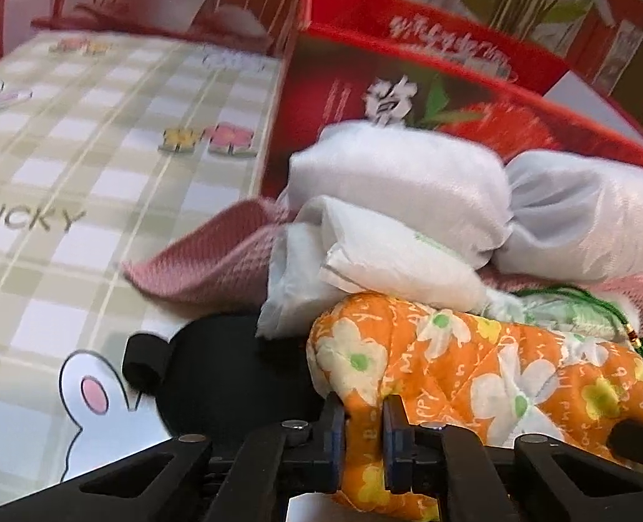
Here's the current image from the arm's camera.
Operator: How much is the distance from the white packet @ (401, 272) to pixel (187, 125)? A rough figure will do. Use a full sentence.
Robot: The Euclidean distance from the white packet @ (401, 272) to pixel (187, 125) measures 27 centimeters.
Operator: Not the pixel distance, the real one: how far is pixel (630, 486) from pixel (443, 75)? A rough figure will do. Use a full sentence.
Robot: As the crow flies, pixel (630, 486) to pixel (443, 75) is 23 centimeters.
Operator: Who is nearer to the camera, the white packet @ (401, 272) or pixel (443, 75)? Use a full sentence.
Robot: Comparing the white packet @ (401, 272) with pixel (443, 75), the nearer to the camera is the white packet @ (401, 272).
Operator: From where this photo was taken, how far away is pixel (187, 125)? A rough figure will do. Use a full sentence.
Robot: From the viewpoint of this photo, pixel (187, 125) is 36 centimeters away.
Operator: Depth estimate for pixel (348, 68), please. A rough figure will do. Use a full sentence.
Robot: Relative to the camera, pixel (348, 68) sits at a depth of 24 centimeters.
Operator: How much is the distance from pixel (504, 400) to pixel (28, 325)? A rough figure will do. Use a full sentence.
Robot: Pixel (504, 400) and pixel (28, 325) are 22 centimeters apart.
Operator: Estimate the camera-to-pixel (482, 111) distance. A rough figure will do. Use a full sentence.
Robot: The range from the camera to pixel (482, 111) is 25 centimeters.
